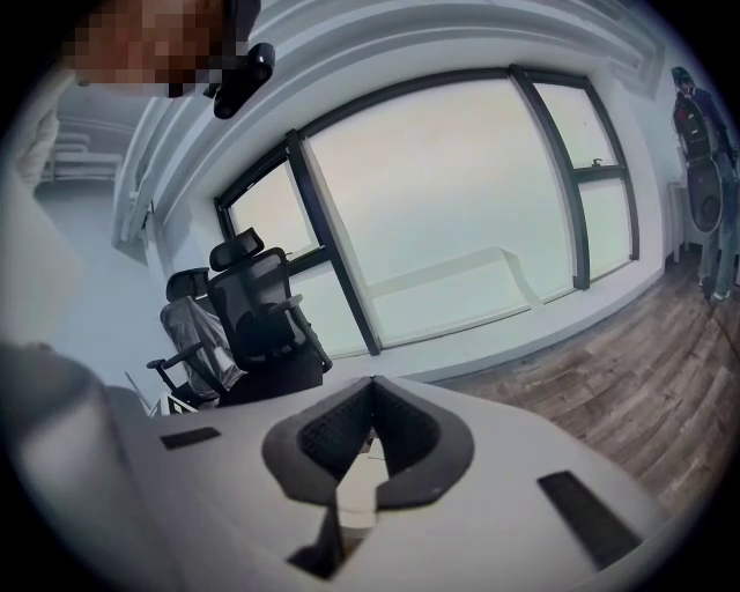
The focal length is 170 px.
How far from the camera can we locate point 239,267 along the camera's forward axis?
852mm

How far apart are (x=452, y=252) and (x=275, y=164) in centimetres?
140.5

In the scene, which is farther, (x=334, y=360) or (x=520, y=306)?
(x=334, y=360)

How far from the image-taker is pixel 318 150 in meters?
1.003

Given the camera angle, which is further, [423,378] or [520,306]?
[520,306]

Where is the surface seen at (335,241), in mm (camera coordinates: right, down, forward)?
(-225, -317, 1083)

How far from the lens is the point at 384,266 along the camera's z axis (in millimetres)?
1150

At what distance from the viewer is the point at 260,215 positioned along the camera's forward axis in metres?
1.209

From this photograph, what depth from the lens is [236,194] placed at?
1.151 meters

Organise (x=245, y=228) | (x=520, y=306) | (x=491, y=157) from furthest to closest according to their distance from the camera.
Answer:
1. (x=245, y=228)
2. (x=520, y=306)
3. (x=491, y=157)

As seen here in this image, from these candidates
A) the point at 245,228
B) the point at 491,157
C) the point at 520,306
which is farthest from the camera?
the point at 245,228

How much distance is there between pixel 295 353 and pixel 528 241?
1.596m

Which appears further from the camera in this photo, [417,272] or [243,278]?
[417,272]

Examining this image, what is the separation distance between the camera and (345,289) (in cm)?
114.7

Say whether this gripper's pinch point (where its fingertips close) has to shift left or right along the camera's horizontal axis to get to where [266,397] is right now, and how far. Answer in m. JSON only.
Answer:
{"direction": "left", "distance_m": 0.392}

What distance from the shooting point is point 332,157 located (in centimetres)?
100.4

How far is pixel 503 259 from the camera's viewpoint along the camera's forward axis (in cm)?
96.9

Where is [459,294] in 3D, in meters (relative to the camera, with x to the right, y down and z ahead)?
(0.596, 0.026, 1.095)

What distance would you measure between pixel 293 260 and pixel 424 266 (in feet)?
3.082

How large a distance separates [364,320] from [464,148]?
1.307 metres

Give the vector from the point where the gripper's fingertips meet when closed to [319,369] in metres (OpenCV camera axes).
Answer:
(-0.201, 0.268, 0.550)

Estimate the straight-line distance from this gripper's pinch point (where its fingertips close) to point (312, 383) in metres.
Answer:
0.568

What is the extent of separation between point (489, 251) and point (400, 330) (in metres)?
0.816

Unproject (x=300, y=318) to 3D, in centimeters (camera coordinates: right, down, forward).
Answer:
(-26.8, 10.7, 62.6)

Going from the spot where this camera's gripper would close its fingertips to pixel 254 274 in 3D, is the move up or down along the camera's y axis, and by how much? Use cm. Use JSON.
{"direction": "up", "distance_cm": 14.0}

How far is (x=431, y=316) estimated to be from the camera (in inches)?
46.36

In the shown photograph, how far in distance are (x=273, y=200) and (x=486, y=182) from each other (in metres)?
1.490
